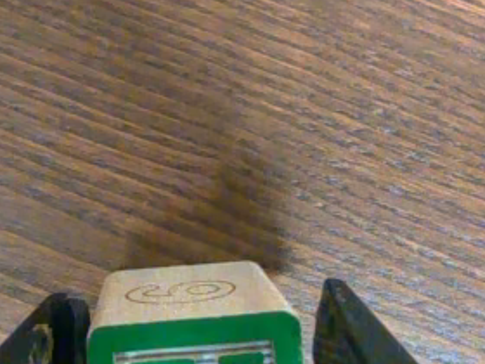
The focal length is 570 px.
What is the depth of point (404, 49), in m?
0.115
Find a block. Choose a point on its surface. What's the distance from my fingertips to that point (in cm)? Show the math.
Where the fingertips would meet: at (174, 323), depth ≈ 9.5 cm
Block: at (193, 338), depth ≈ 7.8 cm
Ahead = object depth − fingertip depth = 7.8 − 9.5 = -1.7 cm
Right of the fingertips ≈ 0.3 cm
Down from the fingertips ≈ -0.4 cm
Straight-line distance = √(ahead² + right² + down²) = √((-1.7)² + 0.3² + (-0.4)²) = 1.8 cm
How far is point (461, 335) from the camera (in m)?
0.114
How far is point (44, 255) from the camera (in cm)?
11.0
